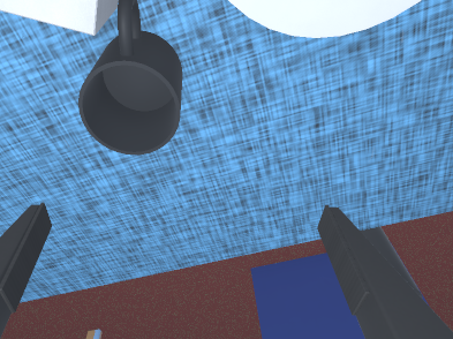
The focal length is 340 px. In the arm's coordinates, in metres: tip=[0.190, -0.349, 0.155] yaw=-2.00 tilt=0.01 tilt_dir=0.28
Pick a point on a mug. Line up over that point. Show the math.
Mug: pixel (133, 92)
Going straight down, the gripper lands at: (189, 15)
Offset right in the image: about -0.052 m
Offset up in the image: about -0.068 m
Image right, in the arm's axes = (cos(yaw), sin(yaw)) = (cos(-2.00), sin(-2.00)) = (-0.416, -0.909)
Image up, in the arm's axes = (-sin(yaw), cos(yaw)) = (0.909, -0.416)
Move = offset right * image right + offset up * image up = -0.052 * (-0.416, -0.909) + (-0.068) * (0.909, -0.416) = (-0.040, 0.076) m
Target = tip + move = (0.190, -0.349) + (-0.040, 0.076) = (0.150, -0.273) m
Distance to move = sqrt((-0.040)^2 + 0.076^2) = 0.086 m
Lined up already (within 0.02 m)? 0.086 >= 0.02, so no
